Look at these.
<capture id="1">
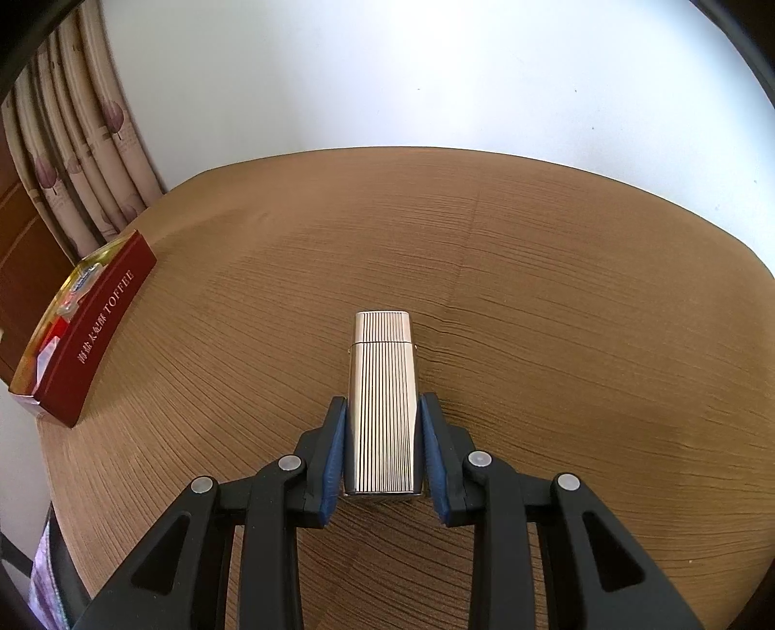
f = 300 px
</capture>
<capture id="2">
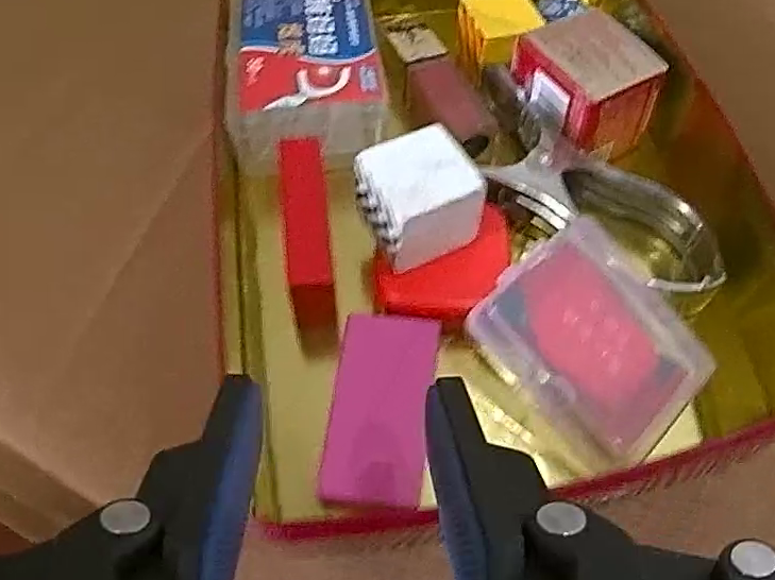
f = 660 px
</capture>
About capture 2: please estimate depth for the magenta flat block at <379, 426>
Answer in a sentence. That's 19.2 centimetres.
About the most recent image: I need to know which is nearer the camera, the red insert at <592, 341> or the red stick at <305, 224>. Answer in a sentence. The red insert is nearer the lens.
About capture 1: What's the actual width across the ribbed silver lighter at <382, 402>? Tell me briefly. 2.7 centimetres
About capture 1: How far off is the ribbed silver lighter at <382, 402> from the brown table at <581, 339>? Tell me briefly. About 13.3 centimetres, straight-line.
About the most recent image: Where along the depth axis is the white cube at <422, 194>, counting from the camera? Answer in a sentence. I'd say 20.4 centimetres.
